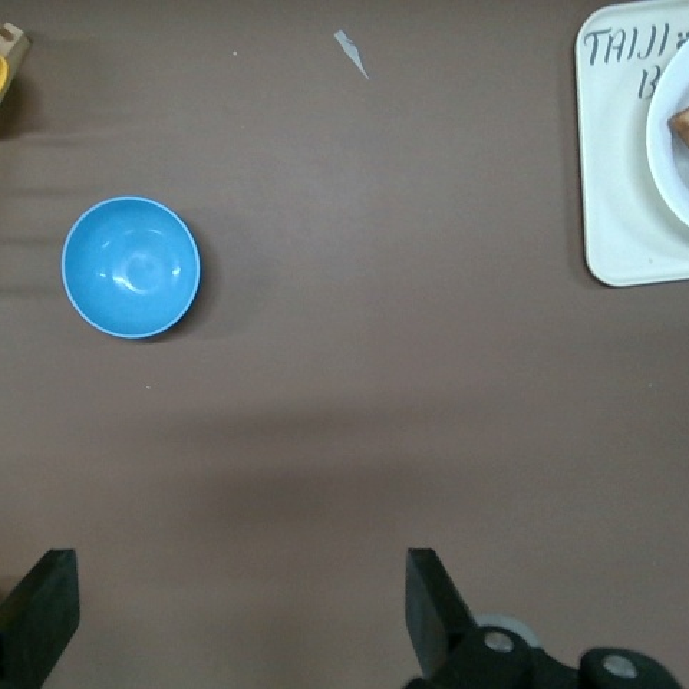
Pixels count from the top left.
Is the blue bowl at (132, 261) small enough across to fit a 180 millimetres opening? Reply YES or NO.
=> YES.
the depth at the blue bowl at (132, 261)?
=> About 574 millimetres.
